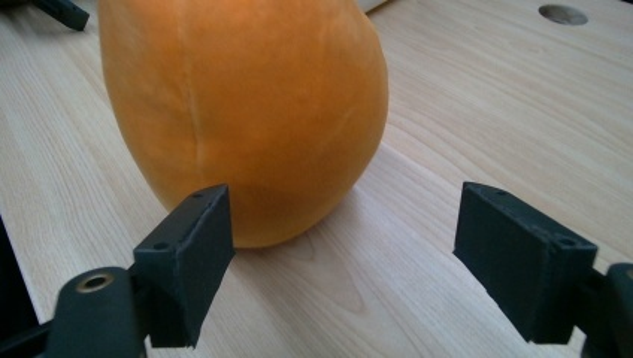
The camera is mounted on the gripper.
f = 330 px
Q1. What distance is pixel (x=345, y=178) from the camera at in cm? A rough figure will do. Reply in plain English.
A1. Along the camera's viewing axis, pixel (x=345, y=178) is 14 cm out.

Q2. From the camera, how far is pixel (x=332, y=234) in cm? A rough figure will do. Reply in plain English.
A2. The estimated depth of pixel (x=332, y=234) from the camera is 18 cm.

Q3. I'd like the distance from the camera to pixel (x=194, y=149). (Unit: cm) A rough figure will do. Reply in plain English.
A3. In camera coordinates, pixel (x=194, y=149) has a depth of 10 cm.

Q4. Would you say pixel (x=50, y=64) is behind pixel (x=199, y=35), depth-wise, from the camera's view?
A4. yes

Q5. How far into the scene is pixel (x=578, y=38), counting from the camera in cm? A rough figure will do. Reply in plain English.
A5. The estimated depth of pixel (x=578, y=38) from the camera is 32 cm.

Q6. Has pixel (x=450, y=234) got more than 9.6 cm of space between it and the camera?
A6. yes

